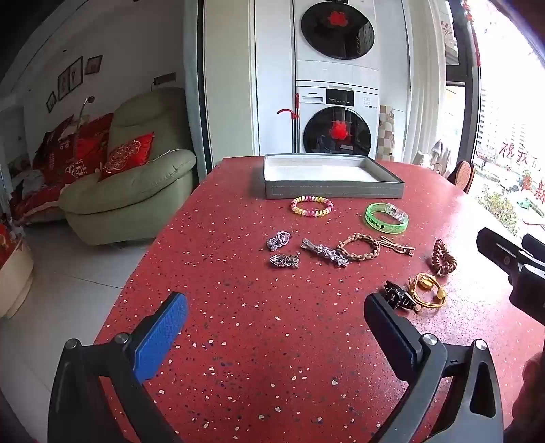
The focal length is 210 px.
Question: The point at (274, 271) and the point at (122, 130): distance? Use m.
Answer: Around 1.827 m.

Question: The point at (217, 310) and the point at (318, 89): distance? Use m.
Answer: Around 1.437 m.

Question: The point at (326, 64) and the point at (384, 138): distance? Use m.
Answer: Around 0.708 m.

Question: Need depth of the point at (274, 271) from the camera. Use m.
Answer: Roughly 0.236 m from the viewpoint.

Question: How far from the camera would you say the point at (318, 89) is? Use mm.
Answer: Its depth is about 1135 mm.

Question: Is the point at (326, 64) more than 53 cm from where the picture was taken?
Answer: yes

